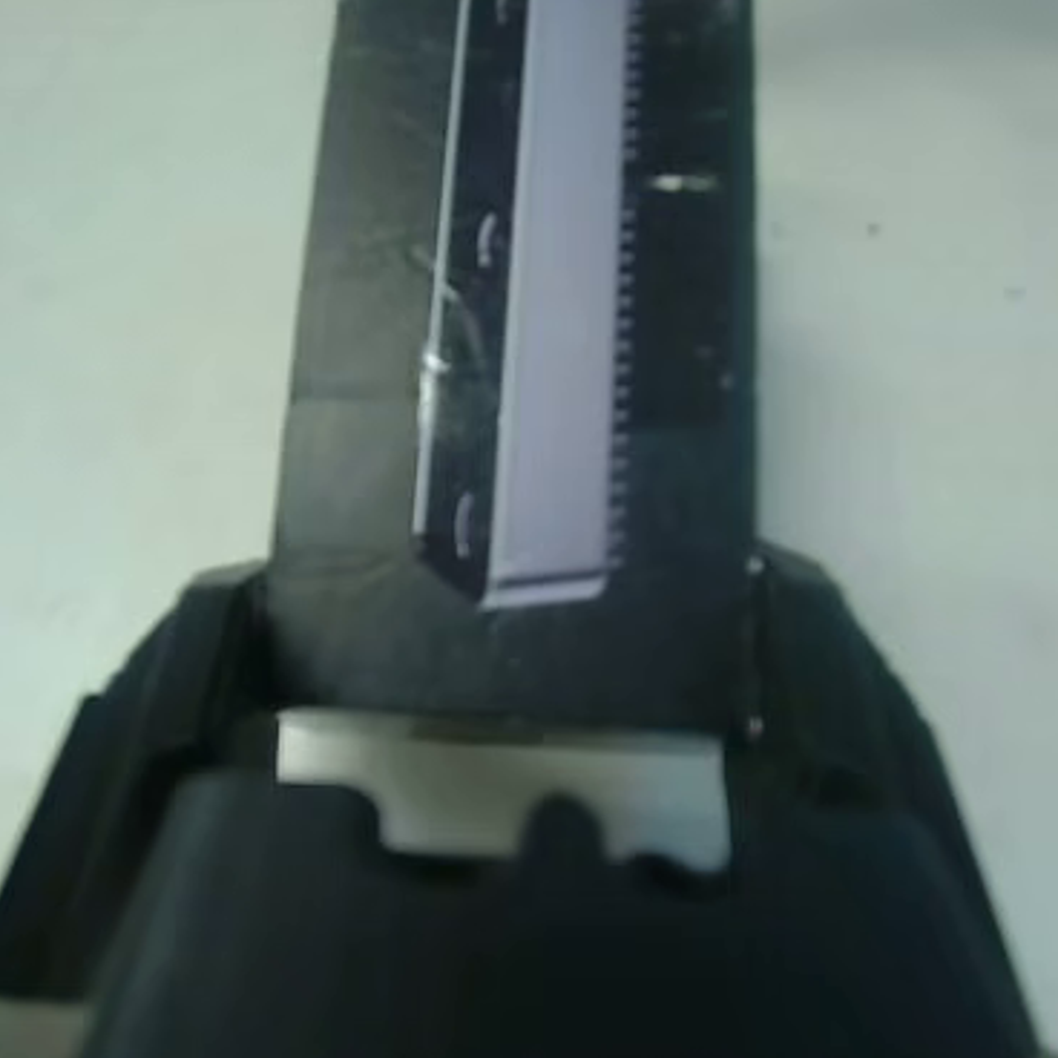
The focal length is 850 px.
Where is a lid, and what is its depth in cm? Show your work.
Location: (521, 323)
Edge pixels: (296, 328), (750, 341)
Span in the image = √((750 − 296)² + (341 − 328)²) = 454 px
True span ≈ 5.5 cm
Distance = focal length × true span / span in the image = 850 × 5.5 / 454 = 10.3 cm
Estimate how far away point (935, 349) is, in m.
0.17
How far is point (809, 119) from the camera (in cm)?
19.9
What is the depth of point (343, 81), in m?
0.11
